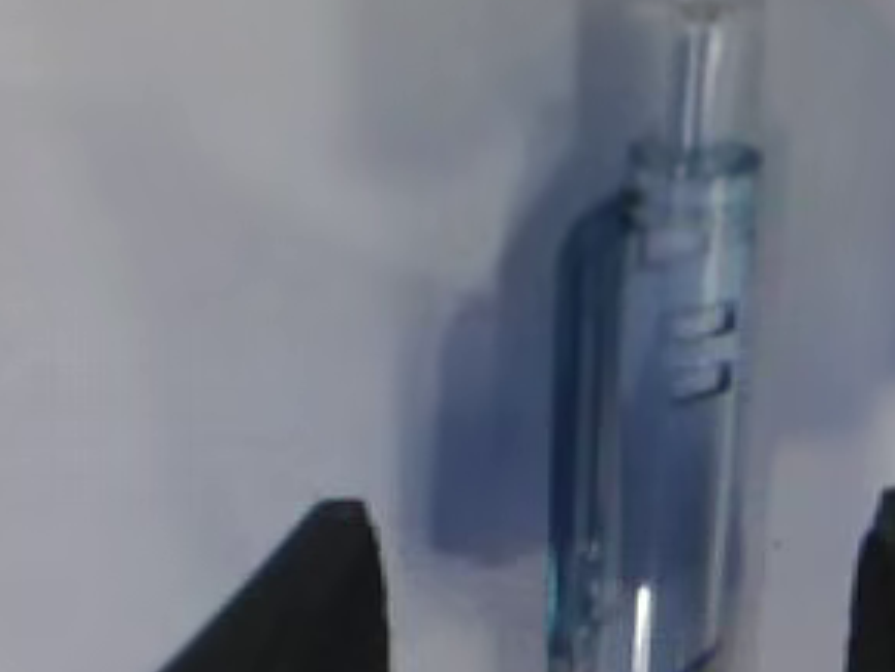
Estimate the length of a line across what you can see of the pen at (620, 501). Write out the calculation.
Physical size ≈ 1.6 cm
Endpoints: (551, 497), (739, 509)
Size in the image = √((739 − 551)² + (509 − 497)²) = 188 px
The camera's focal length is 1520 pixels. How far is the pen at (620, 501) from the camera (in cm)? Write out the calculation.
Depth = focal length × physical size ÷ size in the image = 1520 × 1.6 ÷ 188 = 12.9 cm
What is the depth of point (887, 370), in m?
0.130
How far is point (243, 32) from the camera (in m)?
0.123
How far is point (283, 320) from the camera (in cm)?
12.9
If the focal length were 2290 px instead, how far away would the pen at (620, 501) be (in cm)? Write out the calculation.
Depth = focal length × physical size ÷ size in the image = 2290 × 1.6 ÷ 188 = 19.5 cm
